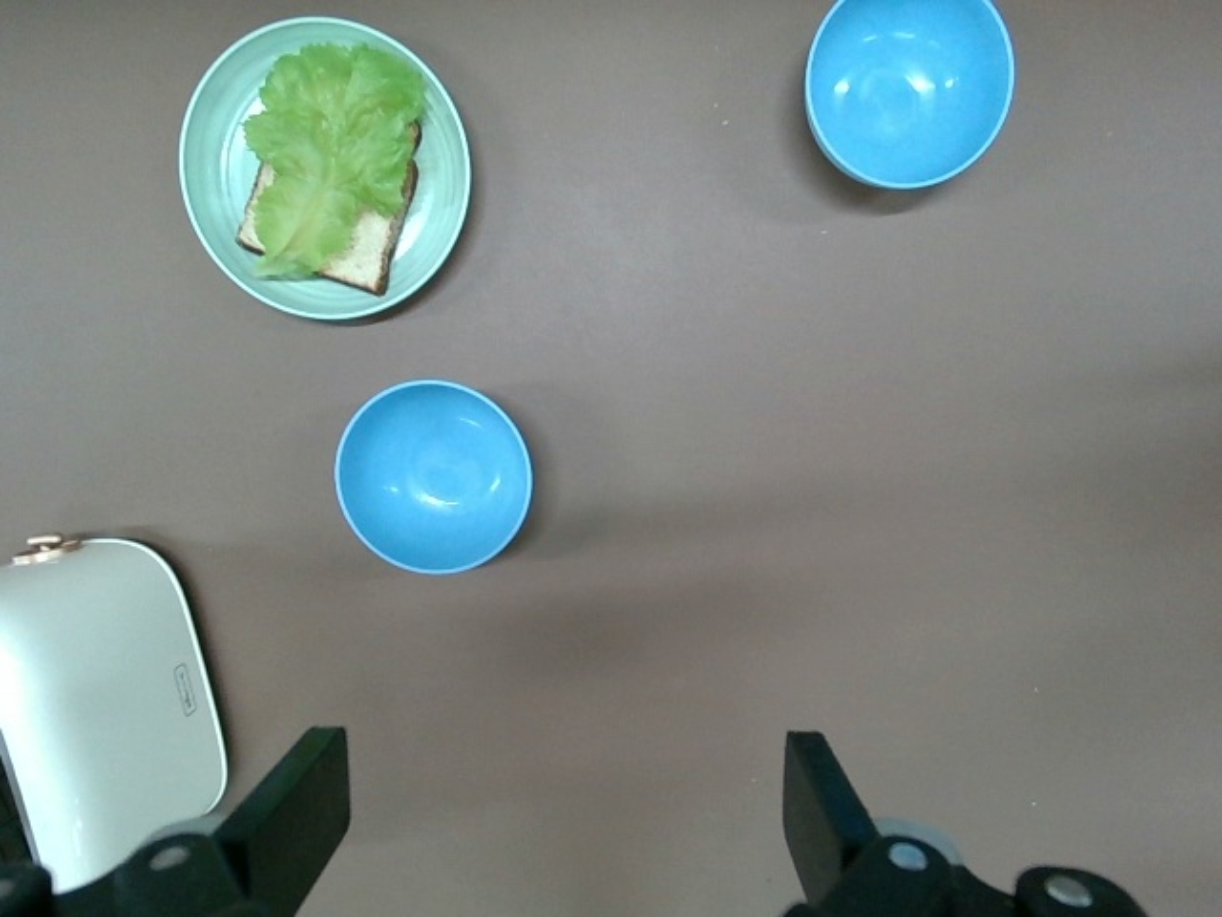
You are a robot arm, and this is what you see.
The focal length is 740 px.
| the blue bowl near (434, 478) width estimate | 134 mm |
